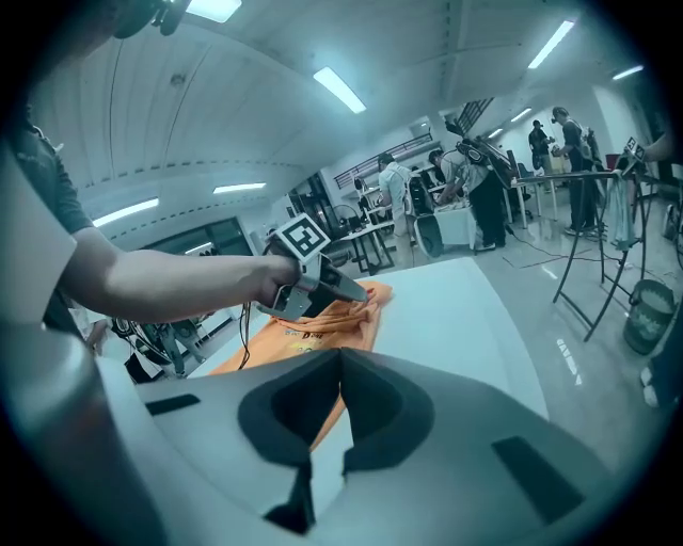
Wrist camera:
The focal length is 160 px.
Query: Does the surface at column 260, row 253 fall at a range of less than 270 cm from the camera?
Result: No.
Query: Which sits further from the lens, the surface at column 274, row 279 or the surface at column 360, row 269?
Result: The surface at column 360, row 269.
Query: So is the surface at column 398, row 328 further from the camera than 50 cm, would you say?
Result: No.
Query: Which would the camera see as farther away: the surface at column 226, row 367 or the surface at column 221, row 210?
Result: The surface at column 221, row 210.
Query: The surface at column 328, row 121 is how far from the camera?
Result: Roughly 224 cm.
